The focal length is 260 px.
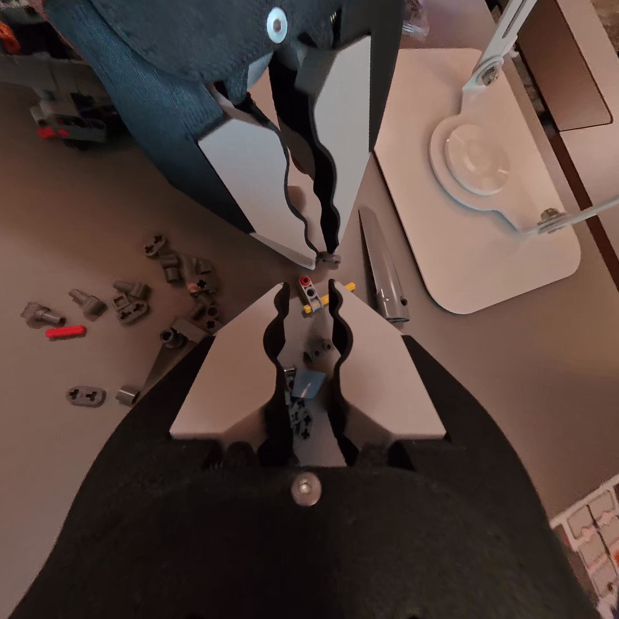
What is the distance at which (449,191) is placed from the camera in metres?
0.203

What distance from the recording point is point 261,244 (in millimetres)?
167

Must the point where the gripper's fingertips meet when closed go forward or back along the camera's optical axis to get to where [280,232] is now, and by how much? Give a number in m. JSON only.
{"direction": "back", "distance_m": 0.032}

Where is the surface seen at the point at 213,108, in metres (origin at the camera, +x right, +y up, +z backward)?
(-0.027, 0.057, -0.074)

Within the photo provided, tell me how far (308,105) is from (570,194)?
29.9 centimetres

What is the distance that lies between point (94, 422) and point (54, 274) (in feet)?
0.263

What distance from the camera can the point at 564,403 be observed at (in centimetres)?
20.4

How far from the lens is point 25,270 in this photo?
134 mm

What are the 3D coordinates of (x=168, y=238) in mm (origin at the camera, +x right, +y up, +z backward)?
(-84, 42, -154)

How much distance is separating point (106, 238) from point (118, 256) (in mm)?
12

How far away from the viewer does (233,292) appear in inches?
6.23

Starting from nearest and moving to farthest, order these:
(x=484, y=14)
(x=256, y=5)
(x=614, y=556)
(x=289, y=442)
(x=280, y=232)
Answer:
(x=256, y=5), (x=280, y=232), (x=289, y=442), (x=614, y=556), (x=484, y=14)

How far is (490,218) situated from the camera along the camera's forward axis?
0.704 feet

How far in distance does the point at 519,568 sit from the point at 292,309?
0.138 metres

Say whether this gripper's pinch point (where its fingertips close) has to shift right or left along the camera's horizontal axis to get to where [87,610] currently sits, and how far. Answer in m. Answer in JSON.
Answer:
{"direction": "left", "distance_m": 0.032}

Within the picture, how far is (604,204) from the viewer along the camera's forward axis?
157 millimetres

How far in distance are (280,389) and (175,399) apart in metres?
0.029

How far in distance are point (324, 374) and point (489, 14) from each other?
0.398m

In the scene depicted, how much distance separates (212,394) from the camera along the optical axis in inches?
2.84

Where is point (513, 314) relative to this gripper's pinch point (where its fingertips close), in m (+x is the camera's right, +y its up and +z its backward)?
(0.162, -0.019, -0.055)

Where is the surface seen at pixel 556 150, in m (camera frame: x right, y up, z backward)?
(0.244, 0.158, -0.257)

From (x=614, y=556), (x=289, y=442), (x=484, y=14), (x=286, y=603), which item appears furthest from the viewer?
(x=484, y=14)

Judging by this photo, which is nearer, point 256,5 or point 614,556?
point 256,5

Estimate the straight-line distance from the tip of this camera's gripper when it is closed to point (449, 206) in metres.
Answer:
0.140

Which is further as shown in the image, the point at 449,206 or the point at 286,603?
the point at 449,206

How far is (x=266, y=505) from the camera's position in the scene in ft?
0.154

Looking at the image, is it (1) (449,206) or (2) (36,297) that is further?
(1) (449,206)
